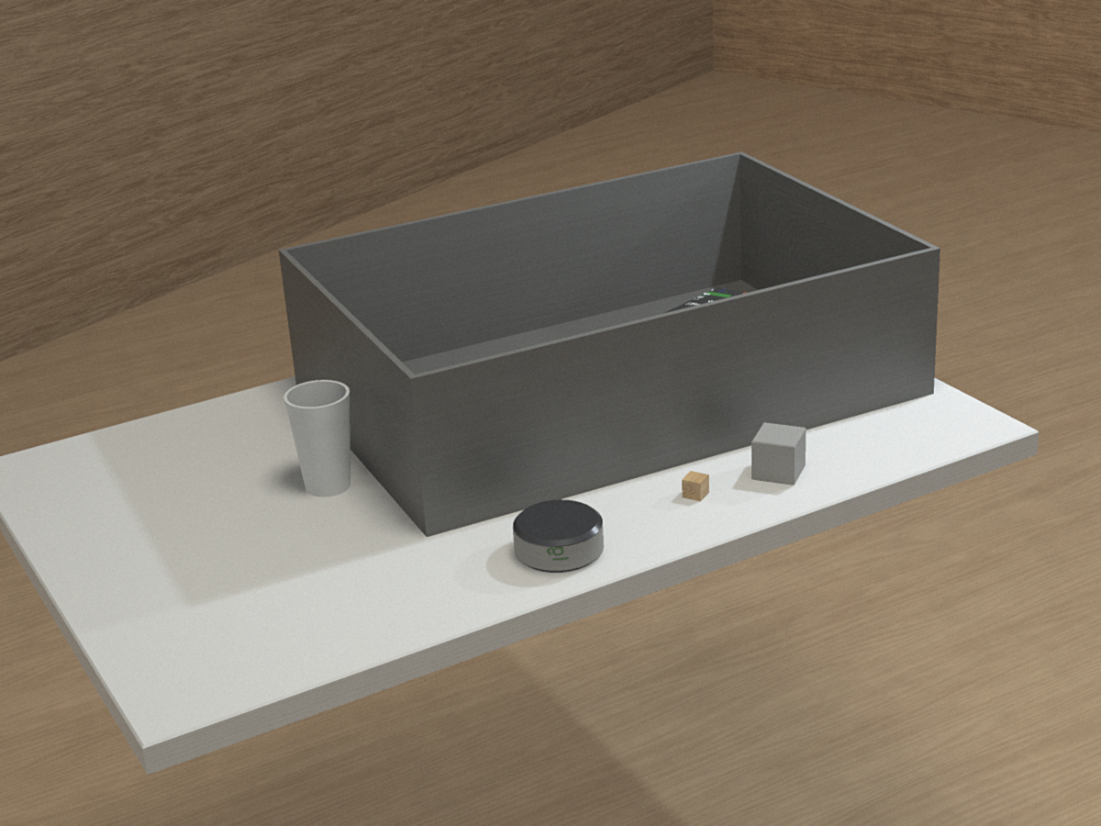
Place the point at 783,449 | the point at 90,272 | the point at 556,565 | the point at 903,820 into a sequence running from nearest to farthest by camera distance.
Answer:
the point at 556,565
the point at 783,449
the point at 903,820
the point at 90,272

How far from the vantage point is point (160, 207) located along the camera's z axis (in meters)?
4.488

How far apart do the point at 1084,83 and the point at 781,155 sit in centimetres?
93.4

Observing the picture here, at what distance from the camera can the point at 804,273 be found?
2.111 metres

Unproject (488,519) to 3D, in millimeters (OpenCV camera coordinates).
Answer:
(-61, 104, 1740)

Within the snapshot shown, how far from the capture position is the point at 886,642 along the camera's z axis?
2.965 metres

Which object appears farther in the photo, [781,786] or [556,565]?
[781,786]

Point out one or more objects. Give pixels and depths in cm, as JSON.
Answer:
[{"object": "cup", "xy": [321, 435], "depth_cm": 176.3}]

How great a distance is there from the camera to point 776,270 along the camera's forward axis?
7.115 ft

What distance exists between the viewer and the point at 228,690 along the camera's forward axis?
1.501 m

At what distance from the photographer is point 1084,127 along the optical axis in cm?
536.3

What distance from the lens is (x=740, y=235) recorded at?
7.312ft

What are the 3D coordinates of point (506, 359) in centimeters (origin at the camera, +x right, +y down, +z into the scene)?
(-4.2, -5.1, 167.9)

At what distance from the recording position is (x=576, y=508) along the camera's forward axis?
5.506 feet

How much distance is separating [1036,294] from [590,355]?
2.788 meters

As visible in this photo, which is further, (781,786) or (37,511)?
(781,786)

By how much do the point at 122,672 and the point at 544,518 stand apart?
16.08 inches

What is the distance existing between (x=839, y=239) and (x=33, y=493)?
0.932 m
